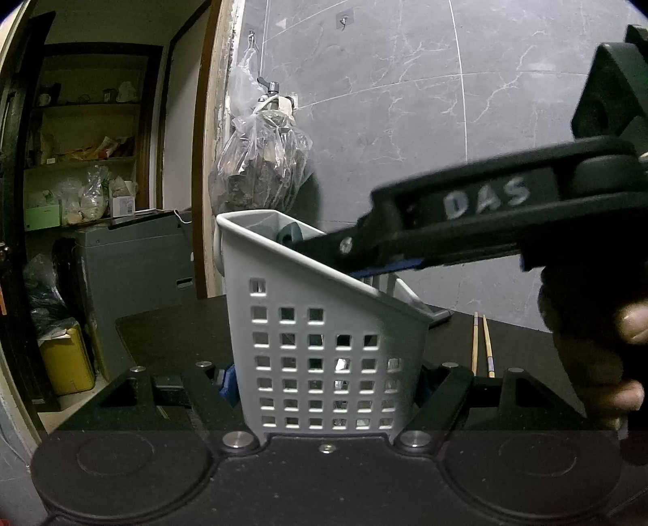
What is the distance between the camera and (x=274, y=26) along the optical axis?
704 millimetres

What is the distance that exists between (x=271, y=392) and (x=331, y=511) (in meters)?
0.074

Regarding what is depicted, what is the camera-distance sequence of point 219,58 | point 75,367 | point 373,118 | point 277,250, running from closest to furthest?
point 277,250, point 373,118, point 219,58, point 75,367

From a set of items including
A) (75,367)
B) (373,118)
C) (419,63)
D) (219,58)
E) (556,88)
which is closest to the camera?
(556,88)

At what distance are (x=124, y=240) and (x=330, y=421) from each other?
1109 mm

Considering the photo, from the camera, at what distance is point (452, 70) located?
43.1 cm

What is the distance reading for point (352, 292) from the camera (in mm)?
98

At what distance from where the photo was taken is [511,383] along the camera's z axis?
0.080m

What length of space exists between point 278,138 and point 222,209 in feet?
0.625

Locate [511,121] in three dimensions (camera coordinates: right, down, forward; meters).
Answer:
(0.306, -0.265, 0.390)

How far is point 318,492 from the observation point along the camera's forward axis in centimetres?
4.3

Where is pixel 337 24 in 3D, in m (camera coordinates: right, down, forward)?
(0.020, -0.648, 0.563)

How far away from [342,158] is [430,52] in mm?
312

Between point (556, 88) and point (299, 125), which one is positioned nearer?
point (556, 88)

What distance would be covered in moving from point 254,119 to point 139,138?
1.505m

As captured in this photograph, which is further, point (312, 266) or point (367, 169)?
point (367, 169)

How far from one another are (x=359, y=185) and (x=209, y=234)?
461mm

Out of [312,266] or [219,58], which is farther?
[219,58]

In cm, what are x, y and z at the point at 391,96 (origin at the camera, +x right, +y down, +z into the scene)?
(12.8, -37.6, 52.8)

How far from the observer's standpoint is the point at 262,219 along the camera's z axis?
17.7 centimetres

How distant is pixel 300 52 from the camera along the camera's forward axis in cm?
65.8

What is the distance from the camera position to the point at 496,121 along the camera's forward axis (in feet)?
1.338

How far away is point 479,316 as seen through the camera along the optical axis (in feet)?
1.619
